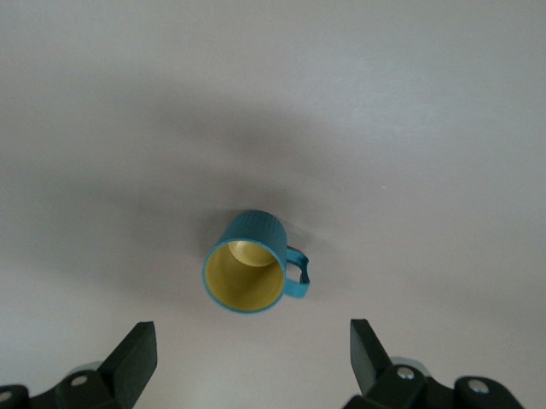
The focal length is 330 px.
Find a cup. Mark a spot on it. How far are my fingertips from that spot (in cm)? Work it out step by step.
Where the fingertips would meet: at (253, 325), depth ≈ 16.4 cm
Cup: at (245, 279), depth ≈ 38.3 cm
Ahead = object depth − fingertip depth = 38.3 − 16.4 = 21.9 cm
Right of the fingertips ≈ -2.4 cm
Down from the fingertips ≈ 2.5 cm
Total distance = √(ahead² + right² + down²) = √(21.9² + (-2.4)² + 2.5²) = 22.2 cm
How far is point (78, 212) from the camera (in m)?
0.419
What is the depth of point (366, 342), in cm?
12.5
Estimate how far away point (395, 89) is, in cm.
34.2
